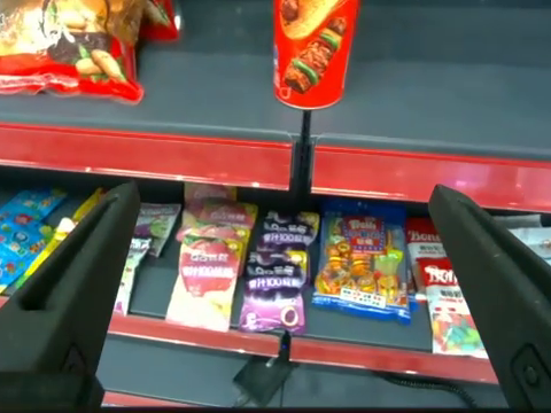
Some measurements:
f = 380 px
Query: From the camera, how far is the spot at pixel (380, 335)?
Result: It's about 62.2 cm away.
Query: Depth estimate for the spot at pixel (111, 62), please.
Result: Roughly 33.8 cm.
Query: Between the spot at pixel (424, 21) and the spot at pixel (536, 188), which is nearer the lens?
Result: The spot at pixel (536, 188), I think.
